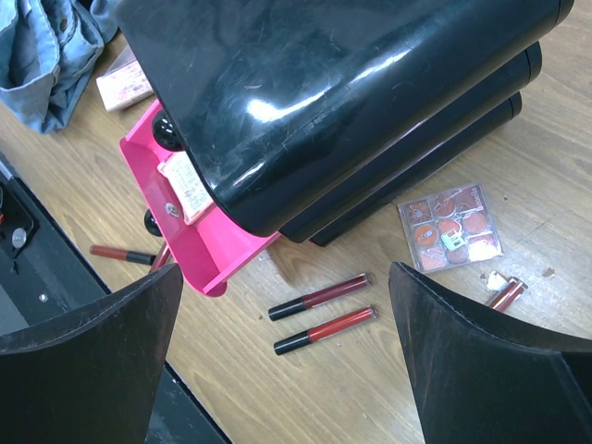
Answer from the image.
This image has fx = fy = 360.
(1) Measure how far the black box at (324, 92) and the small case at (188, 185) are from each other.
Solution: 7.5 in
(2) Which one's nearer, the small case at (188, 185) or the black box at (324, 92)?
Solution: The black box
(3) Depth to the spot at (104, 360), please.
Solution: 3.6 in
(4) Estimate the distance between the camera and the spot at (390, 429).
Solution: 12.4 in
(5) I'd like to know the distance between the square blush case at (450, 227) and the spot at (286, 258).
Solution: 6.2 in
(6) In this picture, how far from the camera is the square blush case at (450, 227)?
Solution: 12.2 in
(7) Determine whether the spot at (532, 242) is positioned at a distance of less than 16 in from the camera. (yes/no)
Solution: Yes
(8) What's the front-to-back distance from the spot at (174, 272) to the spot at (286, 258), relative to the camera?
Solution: 8.9 in
